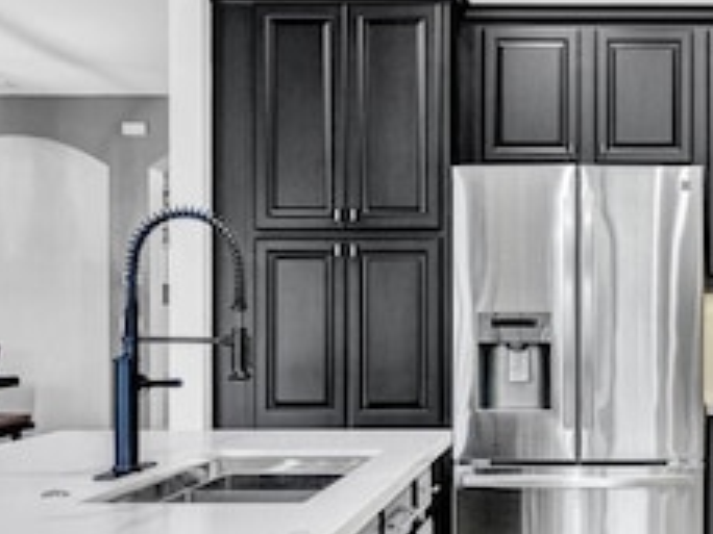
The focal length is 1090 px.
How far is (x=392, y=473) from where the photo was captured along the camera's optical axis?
2313 millimetres

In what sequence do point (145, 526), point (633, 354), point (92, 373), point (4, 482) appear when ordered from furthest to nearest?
point (92, 373)
point (633, 354)
point (4, 482)
point (145, 526)

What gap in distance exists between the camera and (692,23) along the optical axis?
4009 millimetres

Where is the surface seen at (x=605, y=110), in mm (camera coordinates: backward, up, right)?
(-4079, 600, 945)

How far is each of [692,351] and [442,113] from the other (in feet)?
4.03

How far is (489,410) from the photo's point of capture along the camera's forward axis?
12.4 ft

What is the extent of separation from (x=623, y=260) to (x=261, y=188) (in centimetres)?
132

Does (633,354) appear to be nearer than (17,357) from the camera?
Yes

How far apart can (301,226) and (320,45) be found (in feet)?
2.13

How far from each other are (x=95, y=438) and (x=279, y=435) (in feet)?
1.48

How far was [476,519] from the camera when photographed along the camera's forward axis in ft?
12.4

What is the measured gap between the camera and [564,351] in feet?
12.2

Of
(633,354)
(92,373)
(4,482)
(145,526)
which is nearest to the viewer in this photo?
(145,526)

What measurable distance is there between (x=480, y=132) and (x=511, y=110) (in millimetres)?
148

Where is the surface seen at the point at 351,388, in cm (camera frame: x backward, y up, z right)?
(-398, -44, 0)

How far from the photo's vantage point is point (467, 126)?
4218 millimetres

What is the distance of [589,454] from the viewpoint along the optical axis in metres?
3.69

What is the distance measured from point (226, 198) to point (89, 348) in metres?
5.19

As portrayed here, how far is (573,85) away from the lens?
4.11 metres

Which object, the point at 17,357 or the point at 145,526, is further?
the point at 17,357

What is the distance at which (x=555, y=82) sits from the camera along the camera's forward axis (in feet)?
13.6

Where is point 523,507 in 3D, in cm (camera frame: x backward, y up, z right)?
(-374, -84, 58)

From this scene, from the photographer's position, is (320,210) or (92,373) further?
(92,373)
